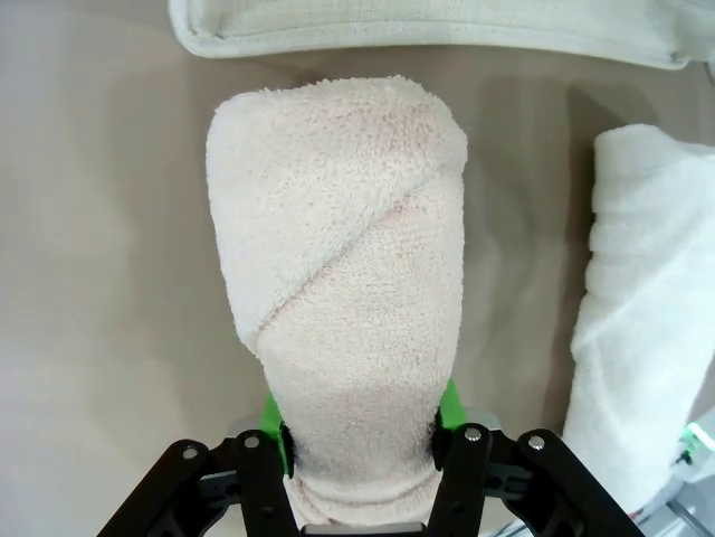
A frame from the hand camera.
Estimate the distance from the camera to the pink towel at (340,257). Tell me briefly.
Its depth is about 9.8 cm.
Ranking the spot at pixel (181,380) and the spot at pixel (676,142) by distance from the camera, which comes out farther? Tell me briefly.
The spot at pixel (181,380) is more distant.
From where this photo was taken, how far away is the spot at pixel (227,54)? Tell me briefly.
It's about 13.0 cm away.
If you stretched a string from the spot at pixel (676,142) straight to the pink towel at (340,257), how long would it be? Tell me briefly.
About 14.5 cm apart.
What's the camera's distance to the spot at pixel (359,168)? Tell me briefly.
Depth: 9.2 cm.
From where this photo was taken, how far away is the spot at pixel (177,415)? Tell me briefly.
17.0 cm, roughly.
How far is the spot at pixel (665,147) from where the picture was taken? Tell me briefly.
Around 12.1 cm.
